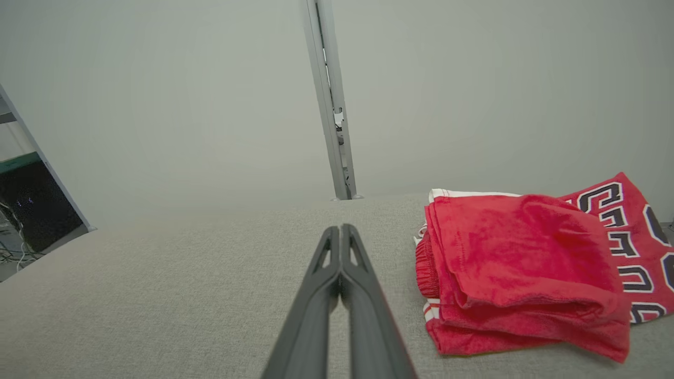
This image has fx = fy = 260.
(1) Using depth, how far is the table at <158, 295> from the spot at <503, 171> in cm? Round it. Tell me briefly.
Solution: 82 centimeters or so.
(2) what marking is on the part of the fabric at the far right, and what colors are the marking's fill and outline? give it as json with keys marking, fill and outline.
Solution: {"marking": "large letters", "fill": "white", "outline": "black"}
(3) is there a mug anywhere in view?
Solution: no, there's no mug to be seen.
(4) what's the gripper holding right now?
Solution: it isn't holding anything.
